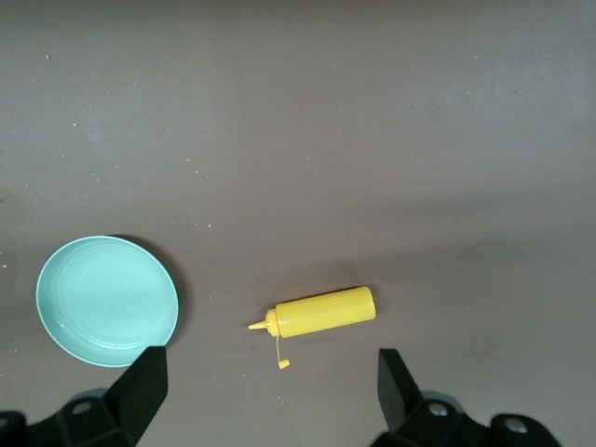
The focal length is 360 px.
viewer distance to the point at (x=117, y=355) ... 53.3cm
nearer of the point at (x=145, y=384) and the point at (x=264, y=380) ... The point at (x=145, y=384)
the point at (x=312, y=385) depth value ... 56.7cm
lens-to-point at (x=162, y=304) distance ... 52.6cm
sensor-to-point at (x=81, y=161) distance ... 49.3cm
camera range to the point at (x=354, y=268) ... 53.0cm
